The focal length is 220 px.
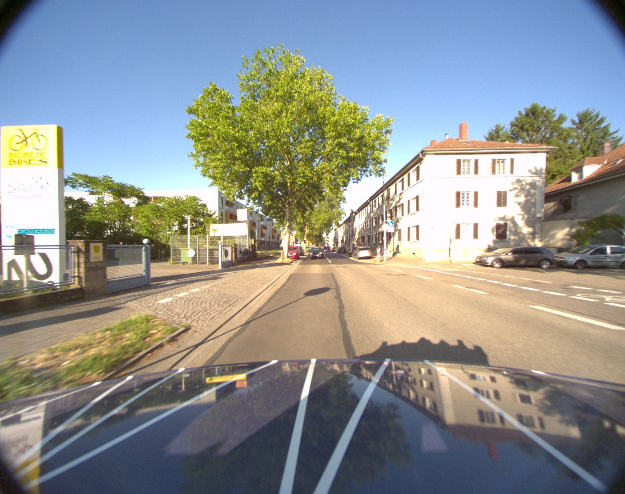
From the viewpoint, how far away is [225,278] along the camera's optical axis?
10.6m

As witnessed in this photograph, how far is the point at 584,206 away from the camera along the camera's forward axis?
67.3 feet

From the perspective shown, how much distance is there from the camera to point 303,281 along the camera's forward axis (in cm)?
1017

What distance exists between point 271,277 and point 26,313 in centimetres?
760

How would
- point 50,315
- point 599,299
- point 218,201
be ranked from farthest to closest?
1. point 218,201
2. point 599,299
3. point 50,315

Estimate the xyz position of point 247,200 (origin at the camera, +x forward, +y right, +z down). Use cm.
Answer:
(1852, -558, -412)

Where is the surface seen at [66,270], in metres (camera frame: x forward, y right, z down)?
(5.68, -6.40, 0.54)

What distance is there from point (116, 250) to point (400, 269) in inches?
580

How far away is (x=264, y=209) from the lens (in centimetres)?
2684

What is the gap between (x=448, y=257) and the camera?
63.7 feet

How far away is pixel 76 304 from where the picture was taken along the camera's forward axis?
5.76 meters

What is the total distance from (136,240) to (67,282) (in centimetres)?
2201

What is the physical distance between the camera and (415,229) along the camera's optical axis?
21.9 m

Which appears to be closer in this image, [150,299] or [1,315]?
[1,315]

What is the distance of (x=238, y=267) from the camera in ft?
50.0

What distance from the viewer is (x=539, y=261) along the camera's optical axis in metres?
14.6

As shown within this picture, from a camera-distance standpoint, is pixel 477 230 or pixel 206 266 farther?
pixel 477 230

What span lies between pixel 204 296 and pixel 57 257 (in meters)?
4.36

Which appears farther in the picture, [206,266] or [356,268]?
[206,266]

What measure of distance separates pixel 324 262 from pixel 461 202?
13209 millimetres

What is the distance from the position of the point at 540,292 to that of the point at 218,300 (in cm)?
1070

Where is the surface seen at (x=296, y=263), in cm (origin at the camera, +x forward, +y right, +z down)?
(2006, -159, 132)

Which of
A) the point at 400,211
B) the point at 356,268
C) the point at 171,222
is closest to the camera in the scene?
the point at 356,268
